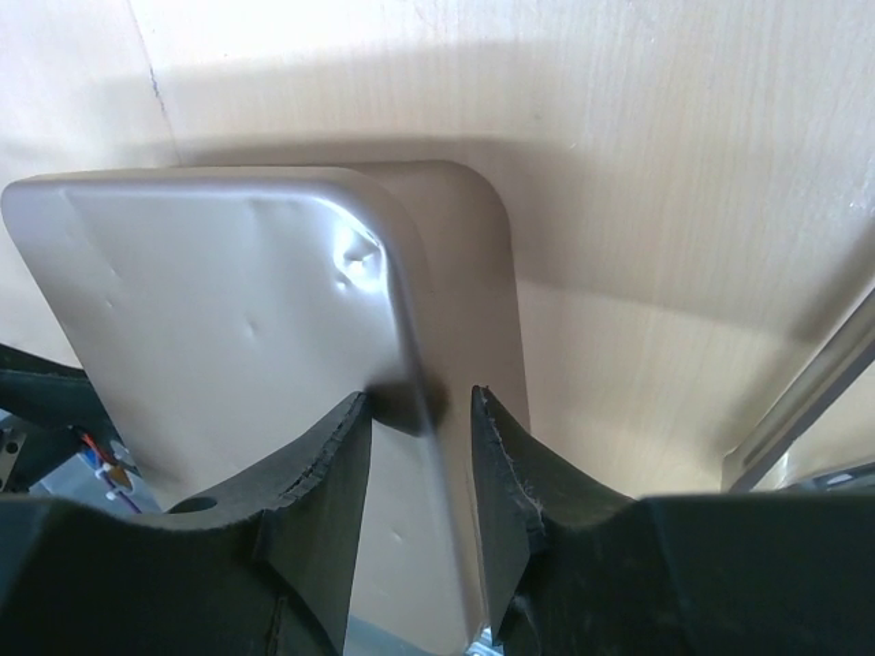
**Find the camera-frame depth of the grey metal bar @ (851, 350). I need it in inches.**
5.6 inches

